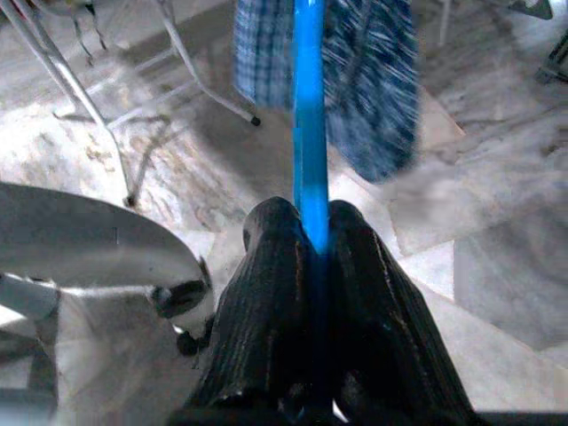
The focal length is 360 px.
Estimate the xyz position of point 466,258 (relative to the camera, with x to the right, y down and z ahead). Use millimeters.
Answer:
(428, 117, 843)

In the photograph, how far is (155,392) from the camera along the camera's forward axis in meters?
0.773

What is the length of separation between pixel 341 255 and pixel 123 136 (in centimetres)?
130.1

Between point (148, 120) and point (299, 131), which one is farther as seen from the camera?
point (148, 120)

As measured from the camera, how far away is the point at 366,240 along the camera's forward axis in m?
0.073

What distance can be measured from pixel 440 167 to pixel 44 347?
1.108 m

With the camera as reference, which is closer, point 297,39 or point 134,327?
point 297,39

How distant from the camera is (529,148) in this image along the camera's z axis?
0.986 m

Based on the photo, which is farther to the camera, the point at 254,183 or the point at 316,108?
the point at 254,183

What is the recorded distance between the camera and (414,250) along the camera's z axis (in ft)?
2.836

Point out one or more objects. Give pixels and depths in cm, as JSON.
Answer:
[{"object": "blue bar", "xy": [307, 134], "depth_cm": 8.8}]

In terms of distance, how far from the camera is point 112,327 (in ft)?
2.836

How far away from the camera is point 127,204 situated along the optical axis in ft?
3.422

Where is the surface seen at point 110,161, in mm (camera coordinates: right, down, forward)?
(-555, -150, 1146)

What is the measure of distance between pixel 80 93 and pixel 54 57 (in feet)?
0.348

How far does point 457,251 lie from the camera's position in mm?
854

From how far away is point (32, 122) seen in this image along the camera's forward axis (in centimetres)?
129.6

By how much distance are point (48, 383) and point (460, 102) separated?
1338 millimetres
